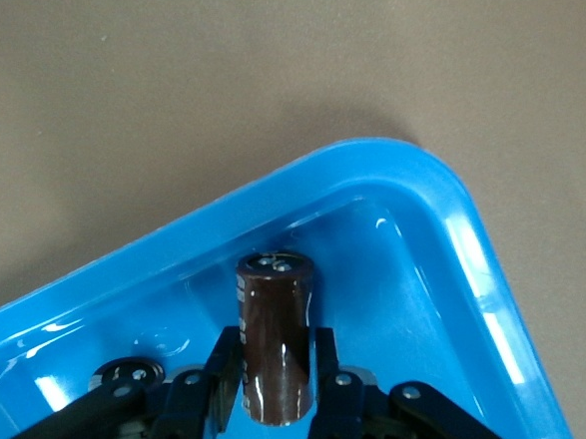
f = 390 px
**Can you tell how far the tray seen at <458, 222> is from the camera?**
120 millimeters.

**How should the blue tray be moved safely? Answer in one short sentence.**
Keep it level so that nothing inside rolls or tips over.

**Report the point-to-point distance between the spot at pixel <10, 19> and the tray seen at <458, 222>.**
187 millimeters.

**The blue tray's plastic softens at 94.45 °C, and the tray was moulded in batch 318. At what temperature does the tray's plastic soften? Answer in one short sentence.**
The tray's plastic softens at 94.45 °C.

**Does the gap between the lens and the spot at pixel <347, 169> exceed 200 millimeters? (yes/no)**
No.

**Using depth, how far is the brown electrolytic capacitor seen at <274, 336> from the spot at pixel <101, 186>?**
98 millimeters.

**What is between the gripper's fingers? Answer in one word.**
Capacitor

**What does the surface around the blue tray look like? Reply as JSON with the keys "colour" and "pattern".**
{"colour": "greyish brown", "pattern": "plain"}

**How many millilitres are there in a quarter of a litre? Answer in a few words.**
250 millilitres

